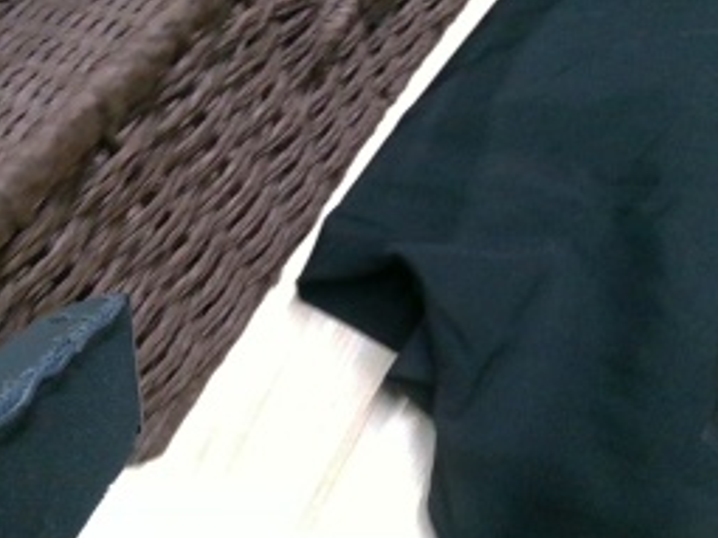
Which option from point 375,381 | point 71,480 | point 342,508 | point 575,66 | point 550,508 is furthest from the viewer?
point 575,66

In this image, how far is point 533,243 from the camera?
21.4 centimetres

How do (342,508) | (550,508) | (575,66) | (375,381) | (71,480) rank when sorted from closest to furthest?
1. (71,480)
2. (550,508)
3. (342,508)
4. (375,381)
5. (575,66)

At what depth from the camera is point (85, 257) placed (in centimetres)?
15.0

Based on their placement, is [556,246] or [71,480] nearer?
[71,480]

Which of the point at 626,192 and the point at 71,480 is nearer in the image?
the point at 71,480

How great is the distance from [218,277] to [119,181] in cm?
6.2

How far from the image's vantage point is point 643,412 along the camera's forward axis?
0.171m

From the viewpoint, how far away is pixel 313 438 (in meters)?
0.209

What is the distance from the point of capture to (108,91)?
13.6 cm

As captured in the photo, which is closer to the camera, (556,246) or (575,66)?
(556,246)

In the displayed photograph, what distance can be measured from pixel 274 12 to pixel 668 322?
0.487 ft

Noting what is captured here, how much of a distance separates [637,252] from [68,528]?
0.590 feet

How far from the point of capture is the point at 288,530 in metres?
0.194

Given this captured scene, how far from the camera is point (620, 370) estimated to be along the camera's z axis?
180mm

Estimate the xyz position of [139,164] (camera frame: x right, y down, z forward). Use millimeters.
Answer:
(-55, -26, 154)

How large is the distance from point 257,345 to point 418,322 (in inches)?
2.42

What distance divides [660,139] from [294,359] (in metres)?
0.153

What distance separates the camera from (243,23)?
16.7 cm

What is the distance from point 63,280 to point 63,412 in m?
0.085

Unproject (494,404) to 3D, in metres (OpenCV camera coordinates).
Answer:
(0.041, 0.041, 0.182)

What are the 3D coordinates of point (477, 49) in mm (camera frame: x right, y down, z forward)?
(51, -95, 264)

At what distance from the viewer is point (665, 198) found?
201 millimetres
